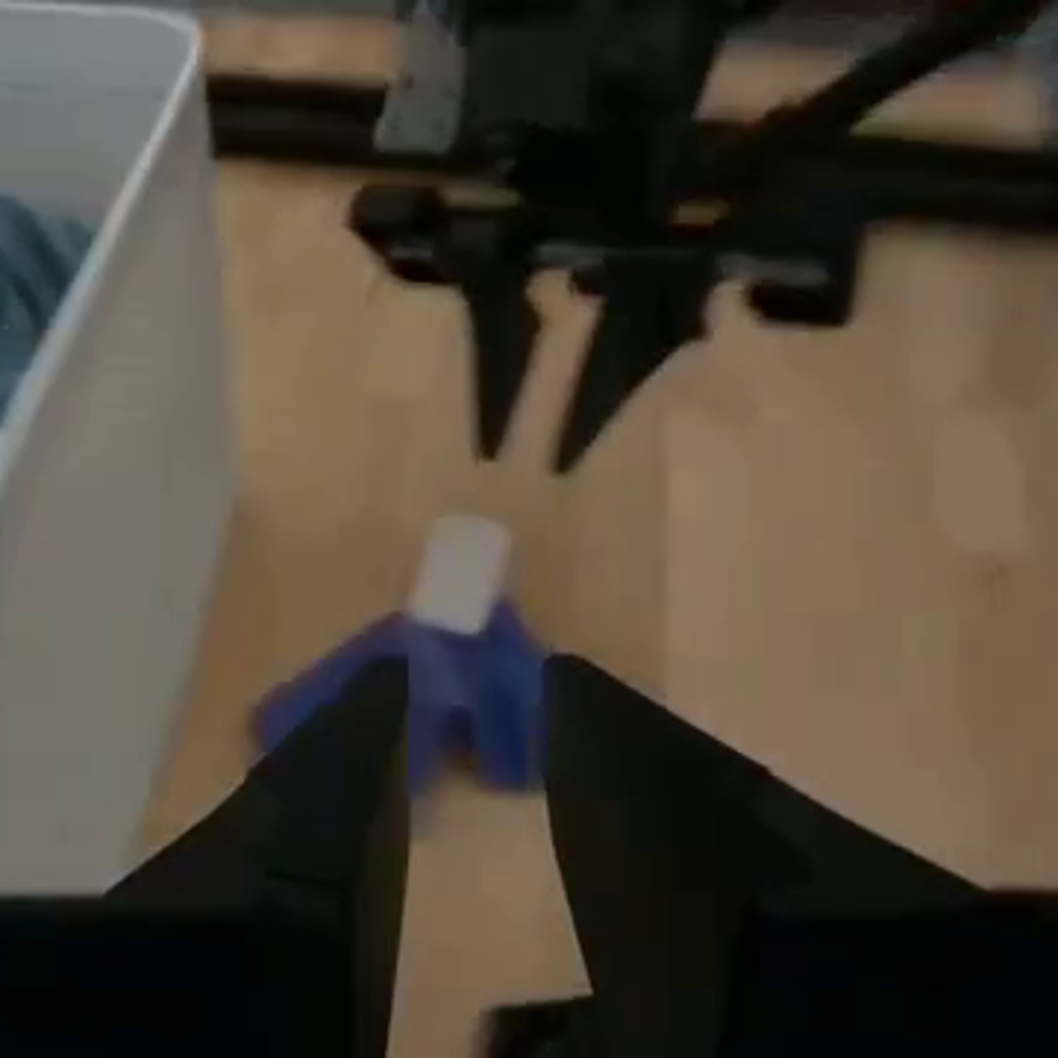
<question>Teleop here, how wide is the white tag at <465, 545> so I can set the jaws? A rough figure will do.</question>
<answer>approximately 36 mm</answer>
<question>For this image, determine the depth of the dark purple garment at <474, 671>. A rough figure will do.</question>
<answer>approximately 381 mm</answer>
